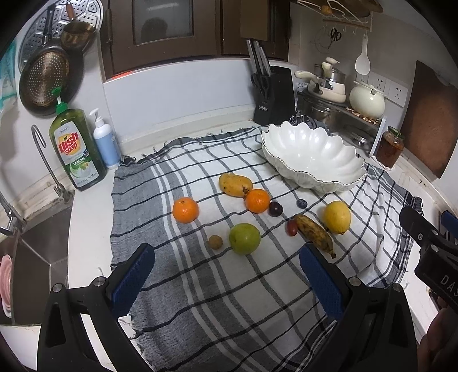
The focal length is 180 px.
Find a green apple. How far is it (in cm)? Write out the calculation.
Pixel: (244, 235)
Opposite edges: (229, 238), (260, 238)
Apparent size = 260 - 229 = 31 px
Actual size ≈ 4.7 cm
Distance from the camera = focal length · actual size / apparent size = 180 · 4.7 / 31 = 27.3 cm
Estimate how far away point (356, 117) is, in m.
0.46
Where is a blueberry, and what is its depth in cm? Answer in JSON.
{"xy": [301, 203], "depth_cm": 32.9}
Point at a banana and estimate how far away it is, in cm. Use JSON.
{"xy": [309, 227], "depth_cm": 27.3}
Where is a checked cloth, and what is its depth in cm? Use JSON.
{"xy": [209, 310], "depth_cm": 20.5}
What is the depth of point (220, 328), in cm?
18.6
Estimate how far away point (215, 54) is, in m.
0.45
